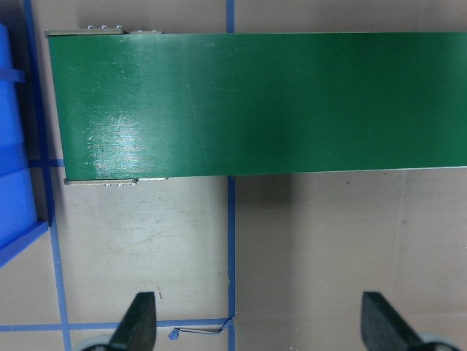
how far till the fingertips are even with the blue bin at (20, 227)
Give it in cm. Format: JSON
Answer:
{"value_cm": 24.1}
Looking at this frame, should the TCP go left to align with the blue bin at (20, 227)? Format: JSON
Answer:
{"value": true}
